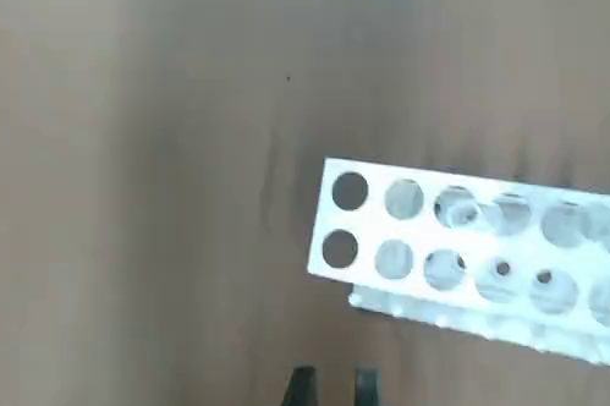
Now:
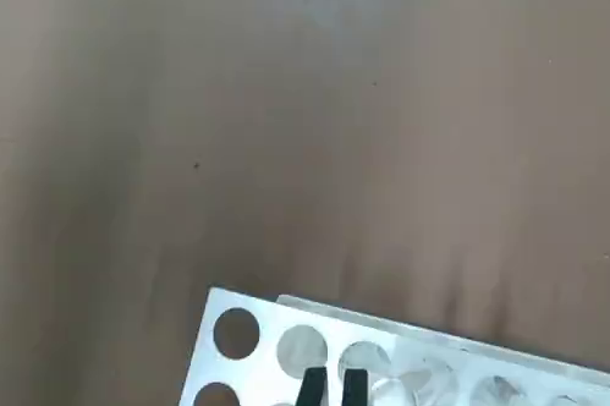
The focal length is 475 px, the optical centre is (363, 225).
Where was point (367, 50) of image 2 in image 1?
out of view
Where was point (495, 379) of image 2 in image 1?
[561, 205]
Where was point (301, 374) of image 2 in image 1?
[404, 217]
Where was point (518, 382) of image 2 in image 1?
[580, 206]
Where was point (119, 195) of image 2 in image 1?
[227, 108]
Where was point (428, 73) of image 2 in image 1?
out of view
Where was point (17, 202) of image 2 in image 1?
[146, 124]
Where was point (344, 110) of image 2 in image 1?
[415, 12]
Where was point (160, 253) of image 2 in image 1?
[267, 154]
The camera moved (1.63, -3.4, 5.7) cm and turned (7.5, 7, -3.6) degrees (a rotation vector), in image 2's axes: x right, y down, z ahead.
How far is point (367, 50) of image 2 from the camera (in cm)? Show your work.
In image 1: out of view, so can't triangulate
Depth by eye ≈ 32.6 cm
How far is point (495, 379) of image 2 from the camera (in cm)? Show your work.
In image 1: (561, 205)
Lens distortion: small
Without the rotation = (561, 205) rotated by (-7.5, -7, 3.6) degrees = (495, 277)
Disparity in y = 277 − 379 = -102 px
Pixels from centre = 277 − 225 = 52 px
Depth = (focal length × move down − pixels from centre × move ahead) / disparity = (475 × (-3.4) − 52 × 5.7) / (-102) = (-1615 − 296.4) / (-102) = -1911.4 / (-102) = 18.7 cm
